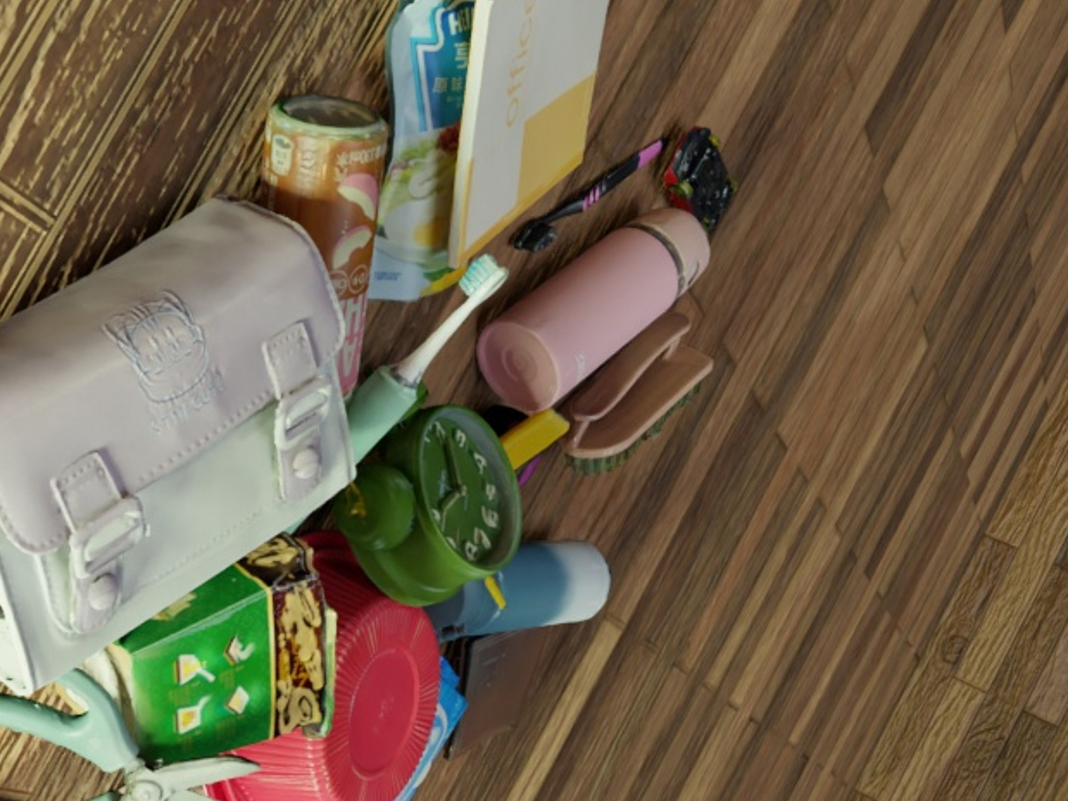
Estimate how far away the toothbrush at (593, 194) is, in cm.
104.1
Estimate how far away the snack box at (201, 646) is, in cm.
77.7
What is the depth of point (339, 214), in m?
0.75
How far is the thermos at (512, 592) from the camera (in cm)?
111.6
